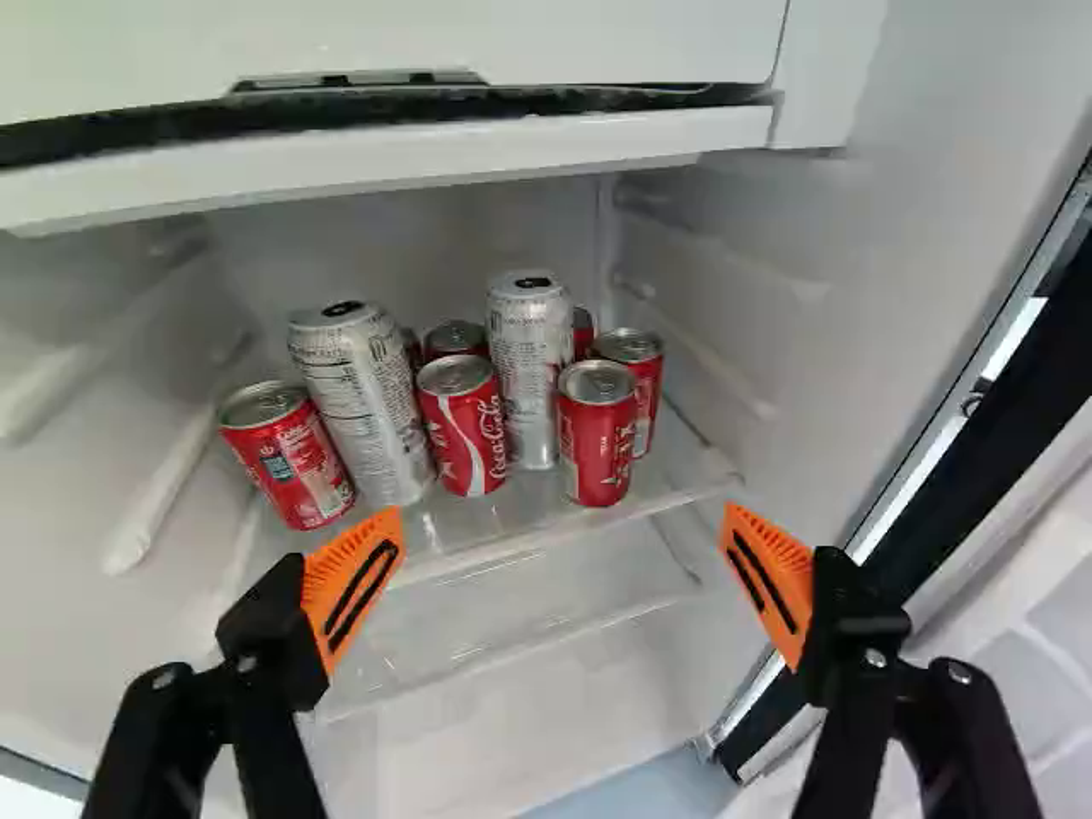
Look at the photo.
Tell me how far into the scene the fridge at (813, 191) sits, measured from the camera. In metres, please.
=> 0.224 m.
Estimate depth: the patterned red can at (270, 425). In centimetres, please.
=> 25.6 cm or so.
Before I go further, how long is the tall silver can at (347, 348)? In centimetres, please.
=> Approximately 15.0 cm.
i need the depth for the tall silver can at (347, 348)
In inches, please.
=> 9.5 in or so.
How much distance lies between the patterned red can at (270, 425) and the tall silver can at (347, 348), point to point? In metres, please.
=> 0.074 m
